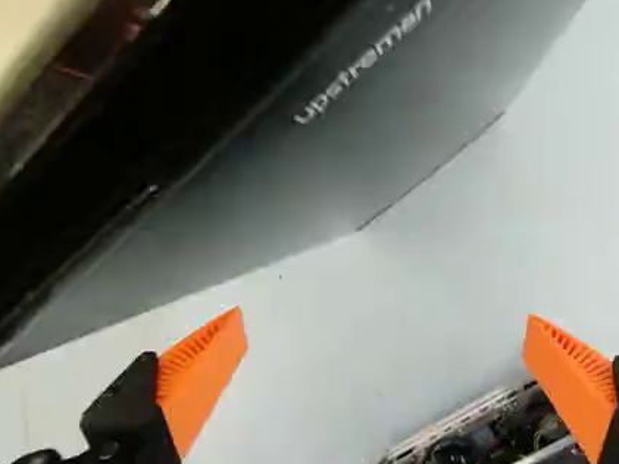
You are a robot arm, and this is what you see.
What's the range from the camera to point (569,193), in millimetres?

723mm

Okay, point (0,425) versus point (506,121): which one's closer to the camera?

point (506,121)

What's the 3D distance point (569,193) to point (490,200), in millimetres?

184mm

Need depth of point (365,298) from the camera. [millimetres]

903mm

